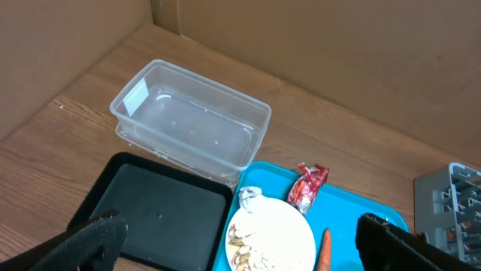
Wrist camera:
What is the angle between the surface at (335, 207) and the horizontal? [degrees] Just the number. 1
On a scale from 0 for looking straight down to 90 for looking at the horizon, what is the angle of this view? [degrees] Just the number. 34
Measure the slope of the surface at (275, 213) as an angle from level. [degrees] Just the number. 17
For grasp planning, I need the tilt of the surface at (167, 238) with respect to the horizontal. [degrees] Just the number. 1
